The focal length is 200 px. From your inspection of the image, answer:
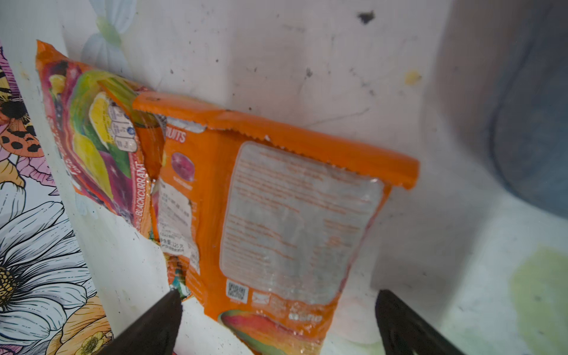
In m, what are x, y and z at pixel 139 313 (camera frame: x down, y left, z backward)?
(0.214, 0.243, -0.317)

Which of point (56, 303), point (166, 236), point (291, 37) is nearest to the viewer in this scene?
point (291, 37)

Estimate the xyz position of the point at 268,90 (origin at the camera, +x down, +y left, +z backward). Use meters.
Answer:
(-0.039, 0.008, -0.099)

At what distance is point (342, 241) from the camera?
3.01 inches

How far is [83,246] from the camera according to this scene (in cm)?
36.7

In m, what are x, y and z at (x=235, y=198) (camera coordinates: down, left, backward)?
(0.009, 0.021, -0.085)

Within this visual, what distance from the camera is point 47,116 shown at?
0.473 feet

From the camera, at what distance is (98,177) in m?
0.14

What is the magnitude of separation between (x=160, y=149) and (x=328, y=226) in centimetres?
11.5

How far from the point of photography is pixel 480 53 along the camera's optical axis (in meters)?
0.06

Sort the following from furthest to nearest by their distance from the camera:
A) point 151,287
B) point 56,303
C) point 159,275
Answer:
1. point 56,303
2. point 151,287
3. point 159,275

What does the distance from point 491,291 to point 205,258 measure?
12.1cm

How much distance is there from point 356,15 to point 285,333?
13.3 centimetres

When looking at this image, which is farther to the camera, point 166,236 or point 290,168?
point 166,236

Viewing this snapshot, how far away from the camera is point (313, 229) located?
7.7cm

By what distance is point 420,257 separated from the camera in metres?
0.09

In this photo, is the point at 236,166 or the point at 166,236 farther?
the point at 166,236

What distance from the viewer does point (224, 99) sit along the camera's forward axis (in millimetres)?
113

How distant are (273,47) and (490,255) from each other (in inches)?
4.57

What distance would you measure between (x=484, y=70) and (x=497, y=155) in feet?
0.08

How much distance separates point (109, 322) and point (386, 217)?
2.414ft

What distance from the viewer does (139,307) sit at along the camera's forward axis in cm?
30.8

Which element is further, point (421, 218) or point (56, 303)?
point (56, 303)
